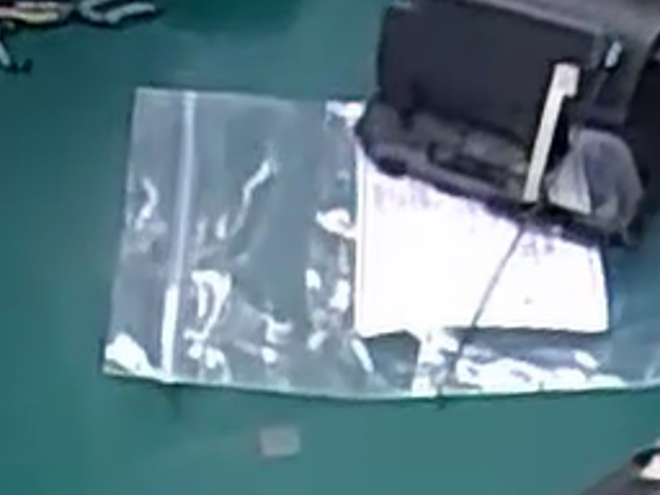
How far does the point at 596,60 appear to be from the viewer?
0.384 m

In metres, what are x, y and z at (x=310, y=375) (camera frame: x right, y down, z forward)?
(-0.004, 0.025, 0.369)

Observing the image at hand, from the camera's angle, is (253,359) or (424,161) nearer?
(253,359)

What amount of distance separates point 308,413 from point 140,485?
0.117 ft

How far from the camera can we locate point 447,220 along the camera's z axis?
0.408 metres

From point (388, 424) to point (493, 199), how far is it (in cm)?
6.6

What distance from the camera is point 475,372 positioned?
36.9 cm

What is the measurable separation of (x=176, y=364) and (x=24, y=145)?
0.098 m

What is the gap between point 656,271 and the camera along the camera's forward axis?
1.268 ft

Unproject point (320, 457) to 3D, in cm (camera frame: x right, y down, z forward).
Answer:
(-0.2, 4.1, 35.9)

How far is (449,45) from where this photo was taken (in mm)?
406

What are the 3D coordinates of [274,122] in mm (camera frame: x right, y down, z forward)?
(-13, -29, 437)

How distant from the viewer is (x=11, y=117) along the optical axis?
44.9 cm

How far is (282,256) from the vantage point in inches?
15.74

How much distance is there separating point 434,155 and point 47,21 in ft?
0.413

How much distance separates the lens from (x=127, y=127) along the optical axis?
429mm

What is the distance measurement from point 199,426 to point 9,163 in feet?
0.339

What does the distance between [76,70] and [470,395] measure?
0.501 ft

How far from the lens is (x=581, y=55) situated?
1.268 feet
